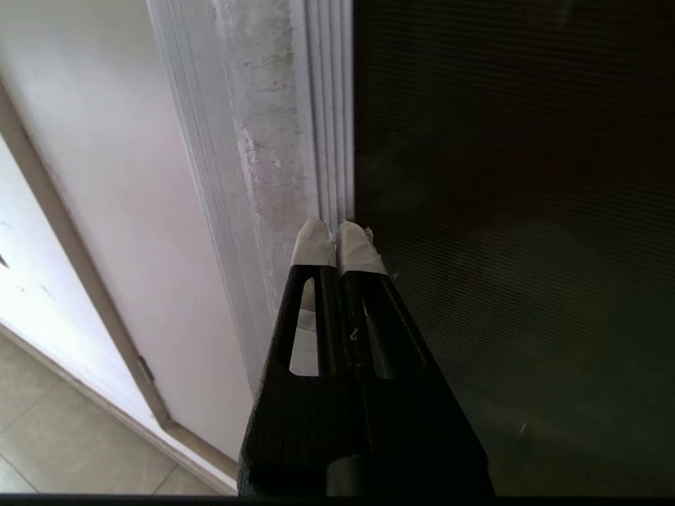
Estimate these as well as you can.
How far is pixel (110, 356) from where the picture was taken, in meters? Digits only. 1.094
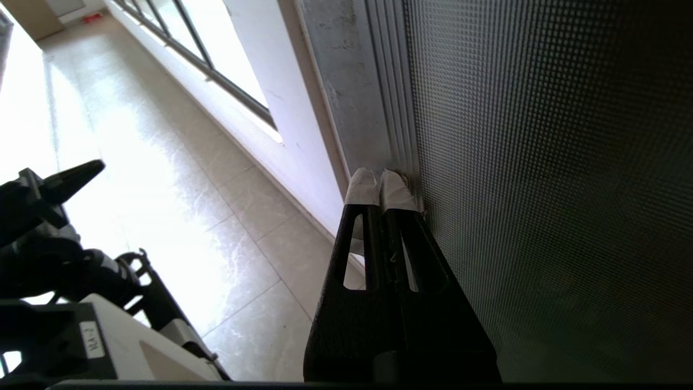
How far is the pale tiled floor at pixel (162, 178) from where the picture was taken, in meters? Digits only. 2.459
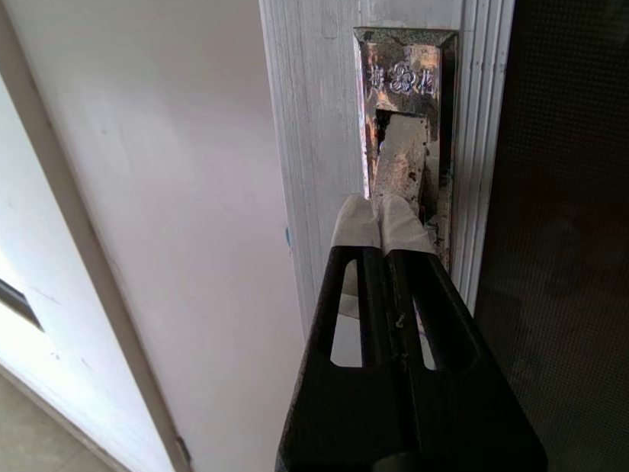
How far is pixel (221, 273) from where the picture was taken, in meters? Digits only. 0.628
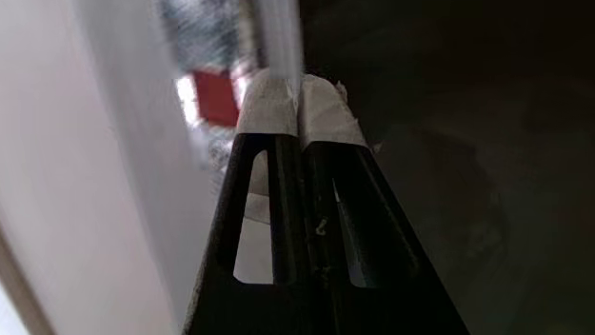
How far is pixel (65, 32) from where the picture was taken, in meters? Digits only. 0.547
